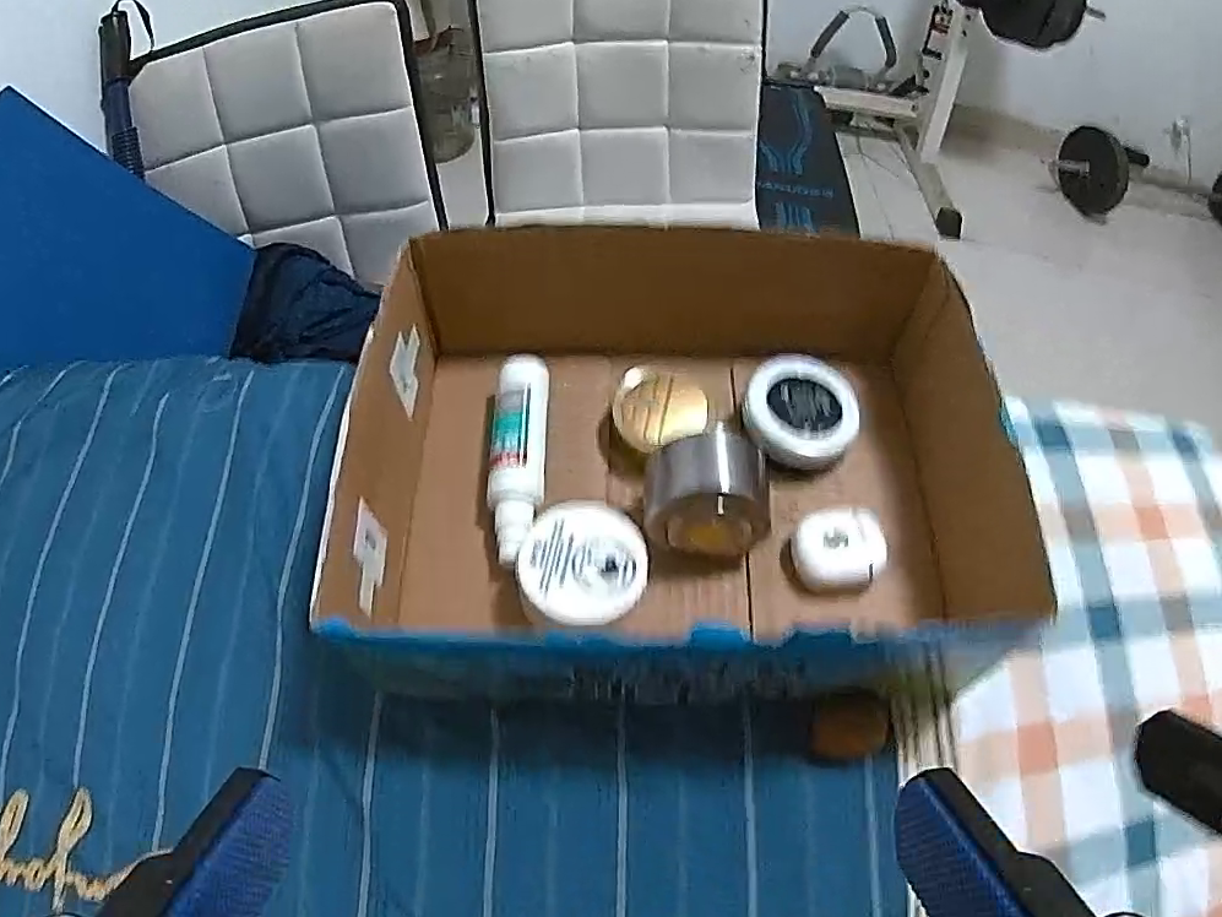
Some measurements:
Prompt: With respect to the picture, does the gold lid head down or up to reach the white printed jar seen at x=582, y=564?
Response: Down

Prompt: Horizontal direction for moving the dark-topped white jar seen at x=803, y=411 to the white printed jar seen at x=582, y=564? (left/right)
Response: Left

Prompt: In image coordinates, is the dark-topped white jar seen at x=803, y=411 located right or left of the blue striped cover seen at x=537, y=901?
Response: Right

